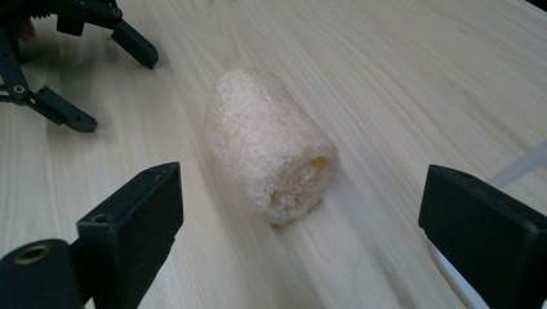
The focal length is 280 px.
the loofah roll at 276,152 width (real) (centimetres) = 6
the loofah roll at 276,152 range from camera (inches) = 6
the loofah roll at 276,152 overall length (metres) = 0.10
